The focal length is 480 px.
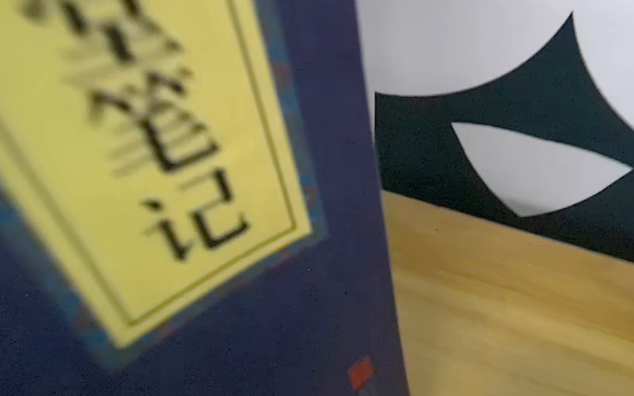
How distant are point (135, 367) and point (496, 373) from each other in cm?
10.7

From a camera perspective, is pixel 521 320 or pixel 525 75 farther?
pixel 525 75

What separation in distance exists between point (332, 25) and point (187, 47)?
0.069 feet

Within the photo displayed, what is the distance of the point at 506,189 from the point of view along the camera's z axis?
32.7 cm

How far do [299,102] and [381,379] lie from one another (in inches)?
2.76

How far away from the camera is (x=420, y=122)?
0.334 metres

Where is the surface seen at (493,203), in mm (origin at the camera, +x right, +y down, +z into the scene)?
(131, 4, 339)

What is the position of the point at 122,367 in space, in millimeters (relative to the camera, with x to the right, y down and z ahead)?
(-26, 23, 79)

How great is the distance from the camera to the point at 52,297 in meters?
0.071

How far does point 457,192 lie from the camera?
1.152 ft

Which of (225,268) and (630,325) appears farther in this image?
(630,325)

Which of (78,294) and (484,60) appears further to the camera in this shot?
(484,60)

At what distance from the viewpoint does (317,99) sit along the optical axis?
7.8cm

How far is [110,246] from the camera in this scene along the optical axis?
72 millimetres

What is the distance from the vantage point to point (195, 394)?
0.289 feet

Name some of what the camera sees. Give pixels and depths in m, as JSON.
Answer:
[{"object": "yellow label", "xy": [130, 255], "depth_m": 0.074}]

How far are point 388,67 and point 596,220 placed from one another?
0.575 feet

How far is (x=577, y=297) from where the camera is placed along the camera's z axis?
158 millimetres
